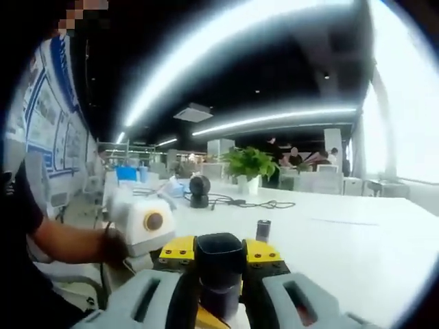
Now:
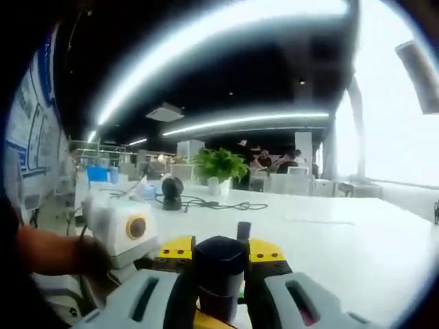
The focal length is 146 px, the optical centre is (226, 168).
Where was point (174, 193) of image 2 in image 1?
[201, 191]
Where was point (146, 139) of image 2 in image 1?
[176, 139]
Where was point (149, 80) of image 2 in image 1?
[174, 82]
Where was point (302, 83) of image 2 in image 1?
[326, 77]
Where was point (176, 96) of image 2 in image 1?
[202, 96]
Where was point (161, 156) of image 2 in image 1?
[192, 155]
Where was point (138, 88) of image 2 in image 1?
[163, 90]
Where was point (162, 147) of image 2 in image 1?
[192, 146]
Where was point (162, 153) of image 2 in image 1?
[192, 152]
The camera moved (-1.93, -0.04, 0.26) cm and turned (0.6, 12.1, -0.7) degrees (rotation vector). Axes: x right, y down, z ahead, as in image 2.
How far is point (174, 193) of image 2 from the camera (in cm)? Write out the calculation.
Match in image 1: (201, 191)
Lens distortion: small
With the camera's turn undone = (201, 191) rotated by (-0.6, -12.1, 0.7) degrees = (167, 194)
Disparity in x = 167 - 174 = -7 px, too small to triangulate
Depth ≈ 56.7 cm
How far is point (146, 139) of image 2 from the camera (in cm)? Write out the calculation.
Match in image 1: (176, 139)
Lens distortion: too large to triangulate
Depth ≈ 491.3 cm
